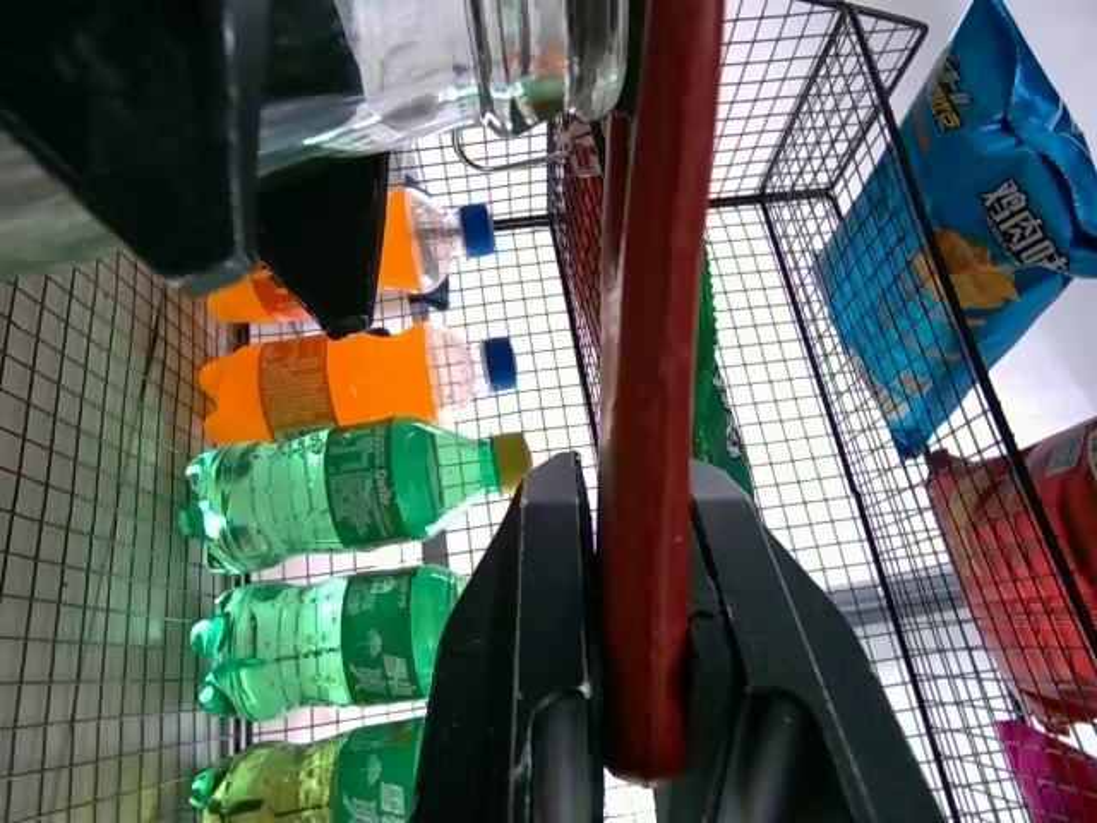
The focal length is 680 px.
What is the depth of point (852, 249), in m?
0.440
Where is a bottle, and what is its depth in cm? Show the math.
Position in the image: (371, 484)
Endpoints: (179, 520), (528, 454)
Size in the image = sqrt((528 - 179)^2 + (520 - 454)^2) = 355 px
Real size: about 17.1 cm
Distance = focal length * real size / size in the image = 680 * 17.1 / 355 = 32.8 cm
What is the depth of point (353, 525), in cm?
30.8
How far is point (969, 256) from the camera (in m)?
0.339
